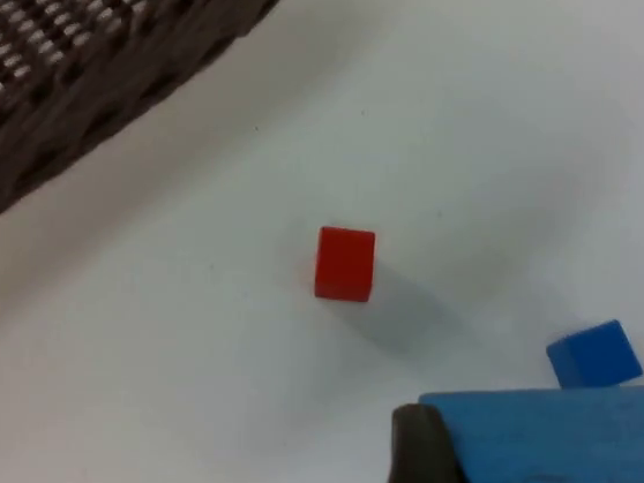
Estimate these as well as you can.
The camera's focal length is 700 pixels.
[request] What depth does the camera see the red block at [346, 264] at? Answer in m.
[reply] 0.345 meters.
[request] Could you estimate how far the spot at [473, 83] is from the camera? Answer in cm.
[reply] 42.3 centimeters.
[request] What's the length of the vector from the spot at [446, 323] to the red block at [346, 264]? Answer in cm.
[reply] 6.5 centimeters.
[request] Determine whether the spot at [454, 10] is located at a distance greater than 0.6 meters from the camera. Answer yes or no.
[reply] No.
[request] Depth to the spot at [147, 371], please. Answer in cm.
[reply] 35.1 centimeters.
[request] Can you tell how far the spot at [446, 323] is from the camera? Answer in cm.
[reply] 36.7 centimeters.
